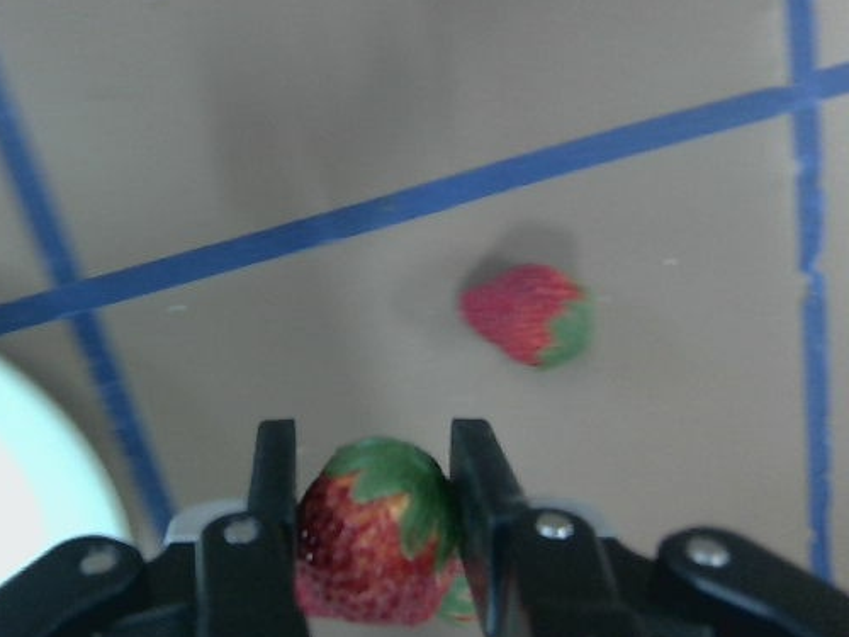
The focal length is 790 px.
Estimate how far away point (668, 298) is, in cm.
26.8
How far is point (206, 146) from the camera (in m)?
0.231
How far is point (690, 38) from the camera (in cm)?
24.0
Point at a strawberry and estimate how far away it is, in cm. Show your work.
Location: (372, 535)
Endpoints: (385, 437), (385, 624)
Size in the image = 624 - 437 = 187 px
Real size ≈ 3.2 cm
Depth = focal length · real size / size in the image = 790 · 3.2 / 187 = 13.5 cm
